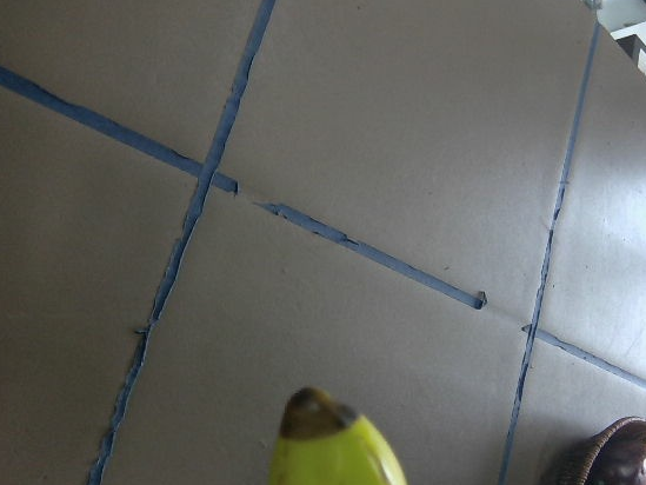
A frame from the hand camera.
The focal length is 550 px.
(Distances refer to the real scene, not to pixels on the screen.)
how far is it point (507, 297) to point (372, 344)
7.2 inches
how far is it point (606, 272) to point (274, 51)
19.7 inches
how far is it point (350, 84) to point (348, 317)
7.4 inches
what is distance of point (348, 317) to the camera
17.2 inches
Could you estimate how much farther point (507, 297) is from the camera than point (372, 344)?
4.1 inches
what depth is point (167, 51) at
14.0 inches
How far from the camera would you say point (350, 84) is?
17.4 inches
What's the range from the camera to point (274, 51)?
15.8 inches
